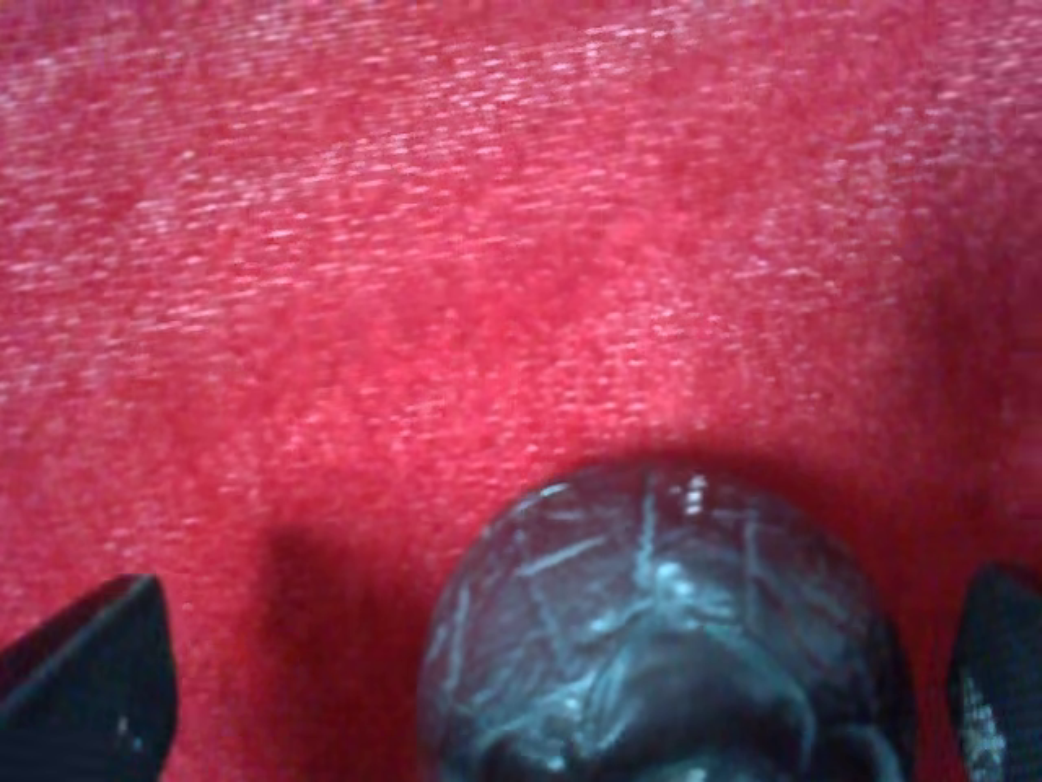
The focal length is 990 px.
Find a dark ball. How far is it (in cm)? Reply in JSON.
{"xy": [652, 626], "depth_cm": 10.5}
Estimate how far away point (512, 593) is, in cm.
11.3
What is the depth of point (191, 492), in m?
0.15
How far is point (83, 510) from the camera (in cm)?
14.9
